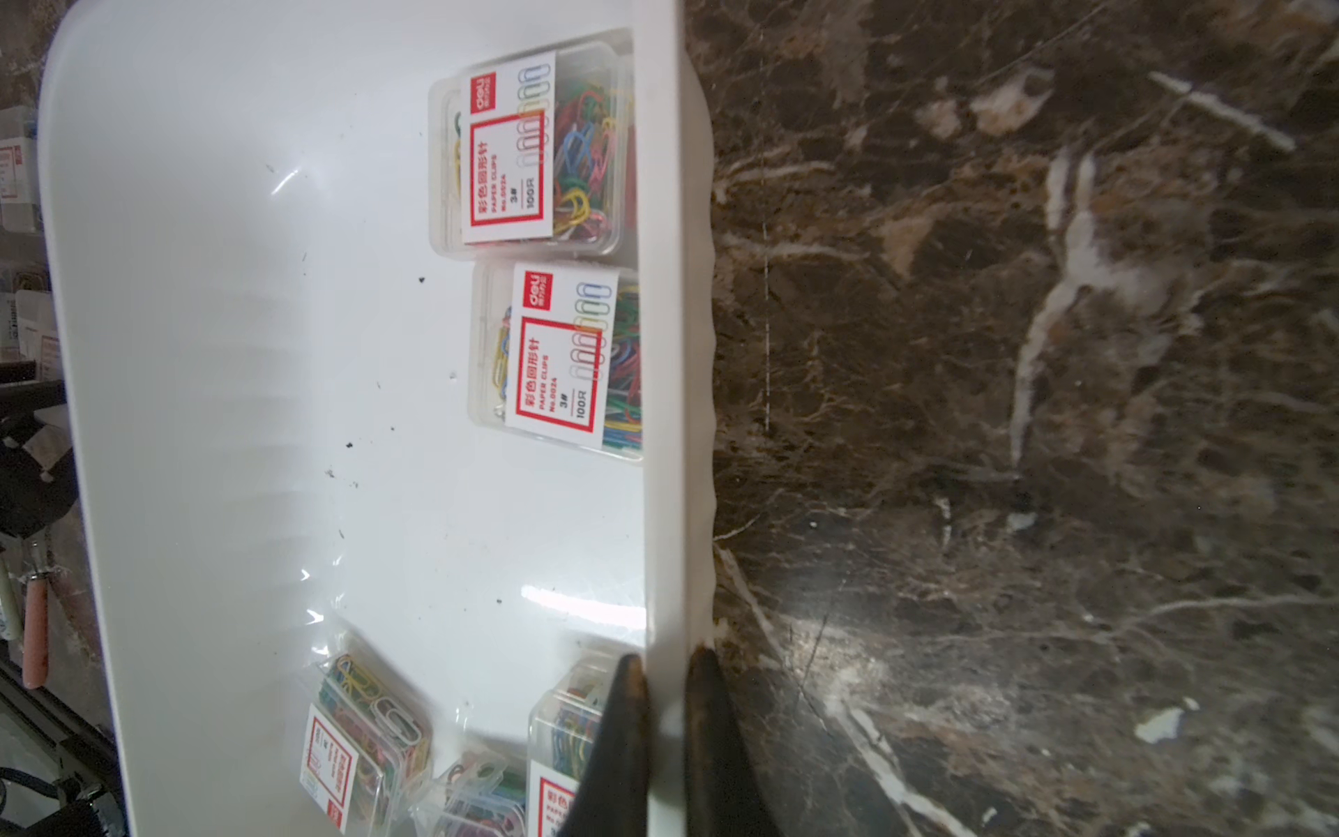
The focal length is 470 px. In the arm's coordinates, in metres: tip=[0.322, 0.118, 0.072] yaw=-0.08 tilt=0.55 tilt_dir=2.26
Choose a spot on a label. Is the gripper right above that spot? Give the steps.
Label: at (509, 91)
Where the gripper would land: (746, 568)
Gap right in the picture ≈ -0.064 m
Gap up in the picture ≈ 0.135 m
Picture right, in the arm's axes = (cos(yaw), sin(yaw)) = (cos(-0.08), sin(-0.08)) = (0.997, -0.080)
Picture up, in the arm's axes = (-sin(yaw), cos(yaw)) = (0.080, 0.997)
Move = gap right * picture right + gap up * picture up = -0.064 * (0.997, -0.080) + 0.135 * (0.080, 0.997) = (-0.053, 0.140) m
Target = tip + move = (0.322, 0.118) + (-0.053, 0.140) = (0.269, 0.258) m
Distance to move = sqrt((-0.053)^2 + 0.140^2) = 0.150 m
Lined up (within 0.02 m)? 0.150 >= 0.02, so no
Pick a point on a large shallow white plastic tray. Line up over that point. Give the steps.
Large shallow white plastic tray: at (262, 303)
Where the gripper would land: (746, 568)
Gap right in the picture ≈ -0.201 m
Gap up in the picture ≈ 0.086 m
Picture right, in the arm's axes = (cos(yaw), sin(yaw)) = (cos(-0.08), sin(-0.08)) = (0.997, -0.080)
Picture up, in the arm's axes = (-sin(yaw), cos(yaw)) = (0.080, 0.997)
Move = gap right * picture right + gap up * picture up = -0.201 * (0.997, -0.080) + 0.086 * (0.080, 0.997) = (-0.194, 0.102) m
Target = tip + move = (0.322, 0.118) + (-0.194, 0.102) = (0.128, 0.220) m
Distance to move = sqrt((-0.194)^2 + 0.102^2) = 0.219 m
Lined up before the move (within 0.02 m)? 0.219 >= 0.02, so no
